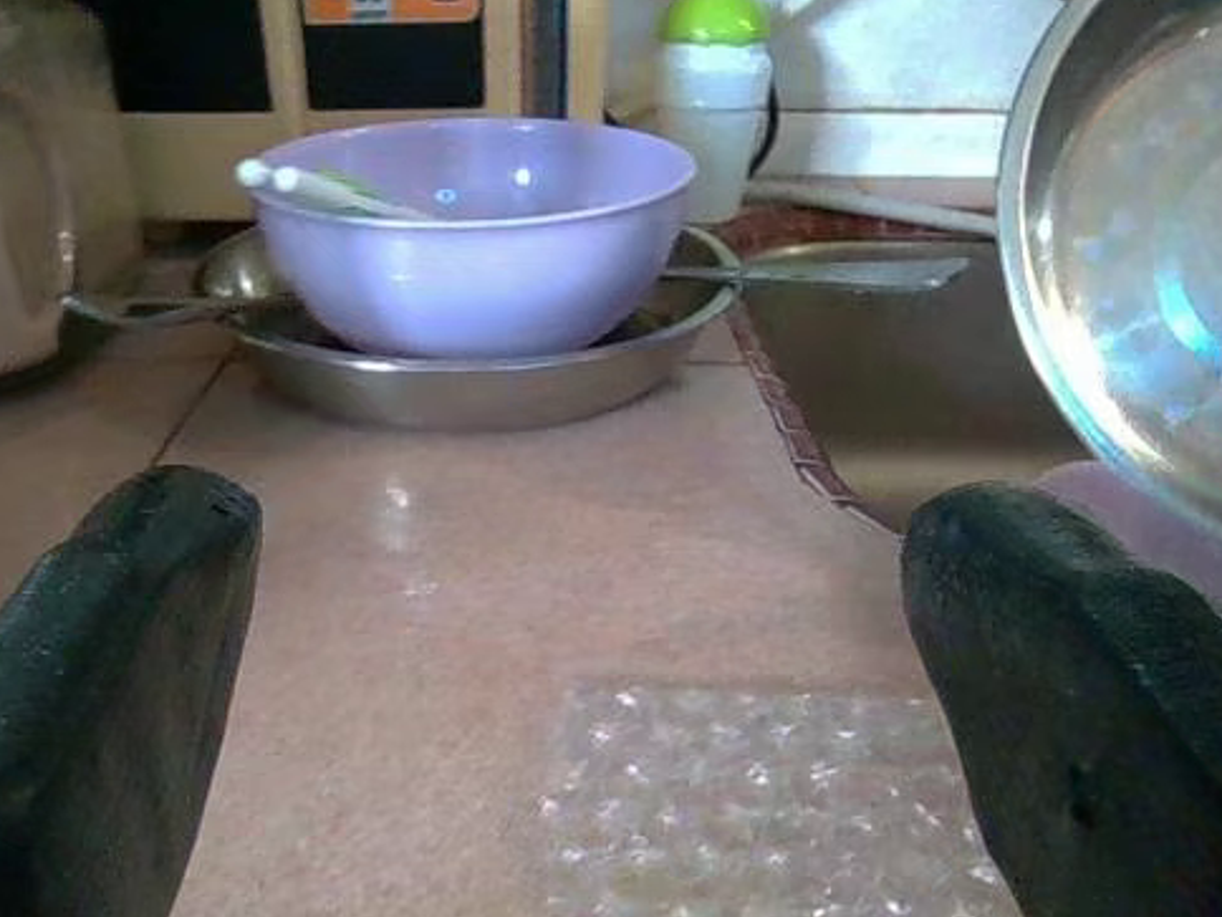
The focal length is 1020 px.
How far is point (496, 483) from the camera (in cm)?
28.3
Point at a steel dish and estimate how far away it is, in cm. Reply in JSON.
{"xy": [458, 370], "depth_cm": 28.1}
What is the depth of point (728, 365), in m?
0.348
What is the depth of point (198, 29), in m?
0.388
